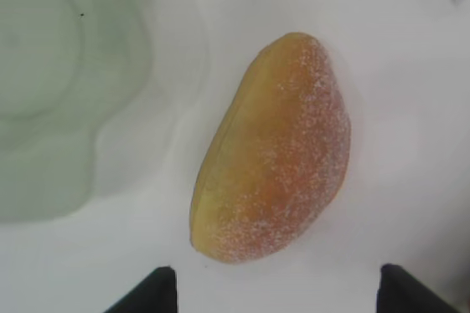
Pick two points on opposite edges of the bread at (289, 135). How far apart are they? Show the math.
True size ≈ 10.7 cm
Edge pixels: (228, 262), (328, 57)
Size in the image = √((328 − 228)² + (262 − 57)²) = 228 px
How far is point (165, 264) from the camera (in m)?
0.255
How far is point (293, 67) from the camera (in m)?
0.180
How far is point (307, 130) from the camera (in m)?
0.173
